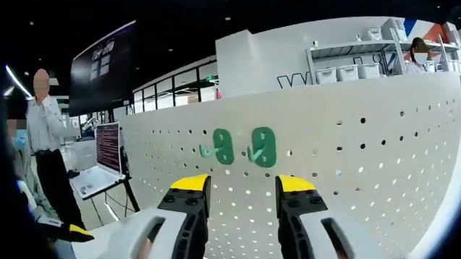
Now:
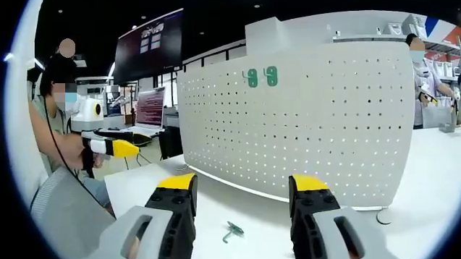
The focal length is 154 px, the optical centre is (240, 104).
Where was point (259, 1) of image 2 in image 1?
[230, 13]
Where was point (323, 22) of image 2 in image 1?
[297, 33]
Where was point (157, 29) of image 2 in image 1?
[107, 49]
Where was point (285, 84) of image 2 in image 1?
[293, 163]
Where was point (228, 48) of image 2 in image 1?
[198, 65]
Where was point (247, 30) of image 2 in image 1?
[217, 45]
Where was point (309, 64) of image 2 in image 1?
[345, 123]
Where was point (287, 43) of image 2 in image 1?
[260, 56]
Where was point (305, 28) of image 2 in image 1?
[278, 40]
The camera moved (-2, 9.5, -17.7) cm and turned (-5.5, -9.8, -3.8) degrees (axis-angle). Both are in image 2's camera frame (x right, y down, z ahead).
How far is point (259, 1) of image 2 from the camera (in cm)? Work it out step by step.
In image 1: (230, 13)
Lens distortion: too large to triangulate
Depth by eye ≈ 229.4 cm
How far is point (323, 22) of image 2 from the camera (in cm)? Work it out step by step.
In image 1: (297, 33)
Lens distortion: too large to triangulate
Depth by eye ≈ 220.9 cm
